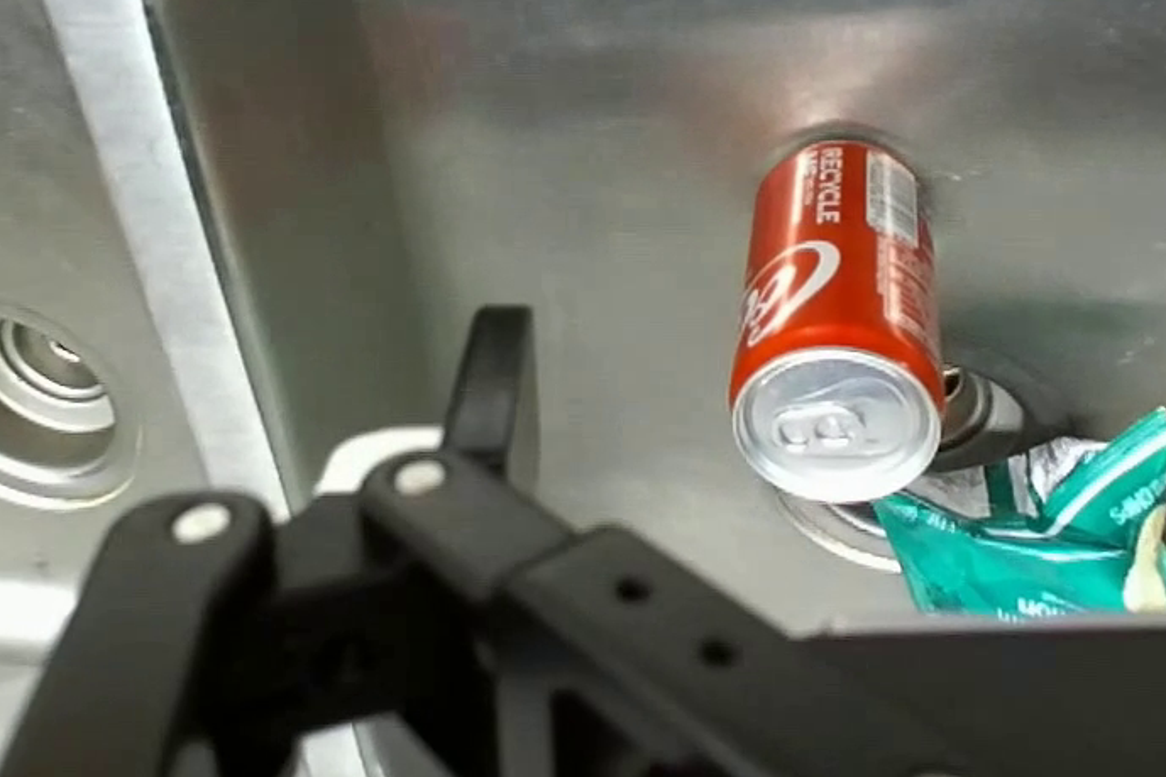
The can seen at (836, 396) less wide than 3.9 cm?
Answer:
No.
